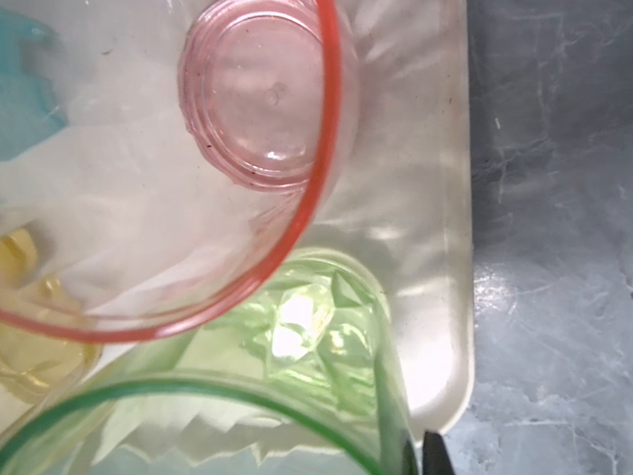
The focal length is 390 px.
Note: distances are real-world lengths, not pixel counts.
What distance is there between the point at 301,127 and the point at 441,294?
0.270 feet

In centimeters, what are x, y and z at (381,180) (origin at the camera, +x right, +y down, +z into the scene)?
(2.6, -2.1, 14.6)

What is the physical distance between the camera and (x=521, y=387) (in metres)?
0.156

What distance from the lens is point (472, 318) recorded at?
0.142 meters

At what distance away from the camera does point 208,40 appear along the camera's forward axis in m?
0.151

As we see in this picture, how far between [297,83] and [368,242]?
0.062 meters

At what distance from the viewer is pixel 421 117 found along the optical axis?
0.448ft

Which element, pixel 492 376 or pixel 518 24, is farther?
pixel 492 376

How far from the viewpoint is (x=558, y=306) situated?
14.3 centimetres

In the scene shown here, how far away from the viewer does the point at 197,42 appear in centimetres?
15.2

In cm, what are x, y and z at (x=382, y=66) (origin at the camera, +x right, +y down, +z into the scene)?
(2.4, -5.8, 13.6)

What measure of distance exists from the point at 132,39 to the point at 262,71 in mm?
48

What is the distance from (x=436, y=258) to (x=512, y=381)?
0.214 feet

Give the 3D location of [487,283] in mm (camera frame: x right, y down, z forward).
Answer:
(71, 18, 148)

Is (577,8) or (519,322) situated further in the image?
(519,322)

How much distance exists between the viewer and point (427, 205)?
0.144 m

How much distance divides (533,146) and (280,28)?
0.331 ft

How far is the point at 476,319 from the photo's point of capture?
15.3 centimetres

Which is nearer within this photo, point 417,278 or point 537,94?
point 537,94

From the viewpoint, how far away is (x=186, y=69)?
155 millimetres

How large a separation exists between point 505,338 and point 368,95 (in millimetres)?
109
